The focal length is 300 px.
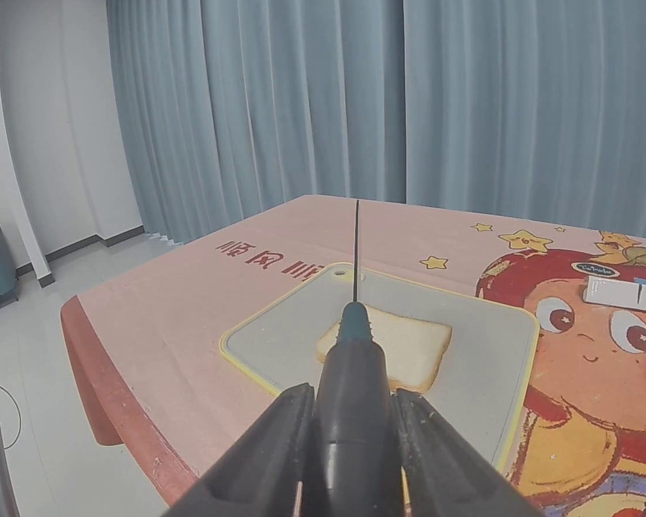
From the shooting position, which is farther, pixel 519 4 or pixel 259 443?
pixel 519 4

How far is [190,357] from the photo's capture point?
27.0 cm

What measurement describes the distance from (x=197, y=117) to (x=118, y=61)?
1.464 metres

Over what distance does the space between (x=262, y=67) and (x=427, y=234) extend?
1.292 m

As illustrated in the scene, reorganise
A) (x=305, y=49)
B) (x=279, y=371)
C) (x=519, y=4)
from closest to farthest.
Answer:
1. (x=279, y=371)
2. (x=519, y=4)
3. (x=305, y=49)

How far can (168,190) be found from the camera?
2317 mm

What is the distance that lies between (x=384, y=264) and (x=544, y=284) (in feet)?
0.664

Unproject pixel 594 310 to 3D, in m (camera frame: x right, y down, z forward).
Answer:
(0.278, 0.060, 0.237)

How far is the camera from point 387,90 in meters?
0.939

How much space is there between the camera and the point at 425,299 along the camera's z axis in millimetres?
309

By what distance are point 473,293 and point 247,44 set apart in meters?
1.541

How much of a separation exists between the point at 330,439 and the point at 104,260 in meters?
3.217

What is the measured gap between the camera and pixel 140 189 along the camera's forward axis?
2.684 metres

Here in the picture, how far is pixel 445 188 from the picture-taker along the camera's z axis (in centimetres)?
99.7

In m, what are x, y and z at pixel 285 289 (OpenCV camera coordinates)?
(-0.045, 0.037, 0.365)

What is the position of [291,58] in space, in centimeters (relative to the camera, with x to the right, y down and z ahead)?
(-15.9, -89.4, 118.7)

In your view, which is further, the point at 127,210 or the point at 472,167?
the point at 127,210

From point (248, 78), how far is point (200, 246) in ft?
4.006

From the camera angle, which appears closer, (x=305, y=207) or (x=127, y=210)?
(x=305, y=207)

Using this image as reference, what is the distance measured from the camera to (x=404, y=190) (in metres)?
1.101

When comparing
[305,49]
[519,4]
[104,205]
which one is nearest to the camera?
[519,4]

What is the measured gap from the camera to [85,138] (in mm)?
2372

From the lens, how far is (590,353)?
0.196 metres
